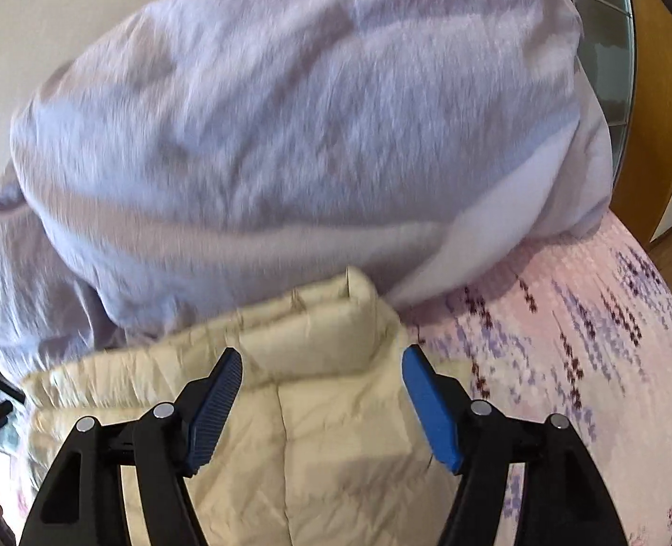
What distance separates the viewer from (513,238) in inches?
8.69

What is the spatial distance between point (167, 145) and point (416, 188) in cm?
18.1

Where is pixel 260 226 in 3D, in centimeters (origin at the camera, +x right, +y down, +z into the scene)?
(-5.3, -3.3, 20.0)

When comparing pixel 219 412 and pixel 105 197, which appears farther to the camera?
pixel 105 197

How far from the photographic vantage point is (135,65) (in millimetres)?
138

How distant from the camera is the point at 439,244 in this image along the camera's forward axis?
233 millimetres

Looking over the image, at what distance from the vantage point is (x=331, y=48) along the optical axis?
0.14 m

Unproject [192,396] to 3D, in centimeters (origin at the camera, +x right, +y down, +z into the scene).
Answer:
(-4.5, 3.9, 7.9)

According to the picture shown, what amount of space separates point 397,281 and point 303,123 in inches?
5.93

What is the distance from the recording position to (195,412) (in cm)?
7.1

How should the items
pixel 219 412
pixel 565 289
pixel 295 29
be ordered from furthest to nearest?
pixel 565 289
pixel 295 29
pixel 219 412

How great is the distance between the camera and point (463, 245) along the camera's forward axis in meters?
0.24

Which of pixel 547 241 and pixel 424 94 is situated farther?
pixel 547 241

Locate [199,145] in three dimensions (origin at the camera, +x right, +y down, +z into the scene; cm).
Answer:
(-9.0, -8.6, 16.7)

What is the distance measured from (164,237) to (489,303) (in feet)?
0.98

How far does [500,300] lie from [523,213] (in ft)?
0.31

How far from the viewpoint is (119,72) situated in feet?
0.45

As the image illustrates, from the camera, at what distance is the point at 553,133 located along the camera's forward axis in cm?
17.2

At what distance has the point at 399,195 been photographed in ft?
0.66

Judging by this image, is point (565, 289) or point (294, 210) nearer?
point (294, 210)

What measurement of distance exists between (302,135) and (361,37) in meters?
0.08

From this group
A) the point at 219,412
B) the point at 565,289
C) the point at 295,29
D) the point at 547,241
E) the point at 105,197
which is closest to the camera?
the point at 219,412

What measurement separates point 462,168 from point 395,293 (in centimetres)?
12.5
